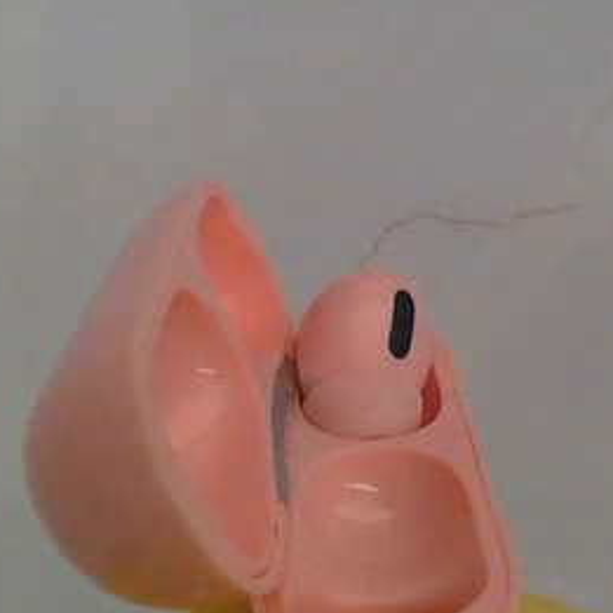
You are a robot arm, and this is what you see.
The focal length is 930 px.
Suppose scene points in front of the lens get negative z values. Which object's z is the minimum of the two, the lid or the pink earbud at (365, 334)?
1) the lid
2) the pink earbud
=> 2
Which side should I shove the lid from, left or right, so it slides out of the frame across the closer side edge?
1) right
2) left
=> 1
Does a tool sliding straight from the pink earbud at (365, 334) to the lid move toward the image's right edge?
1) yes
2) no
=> 2
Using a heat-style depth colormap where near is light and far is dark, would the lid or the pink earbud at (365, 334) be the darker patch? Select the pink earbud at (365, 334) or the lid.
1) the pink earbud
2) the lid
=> 1
